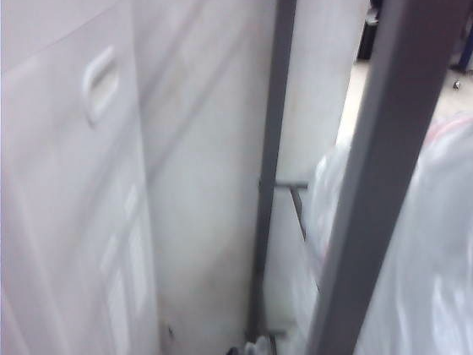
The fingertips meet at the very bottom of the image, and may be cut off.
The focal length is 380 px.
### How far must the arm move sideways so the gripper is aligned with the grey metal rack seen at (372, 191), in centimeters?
4.2 cm to the right, roughly.

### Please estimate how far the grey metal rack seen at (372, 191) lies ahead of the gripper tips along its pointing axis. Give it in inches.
The grey metal rack seen at (372, 191) is 2.2 in ahead.

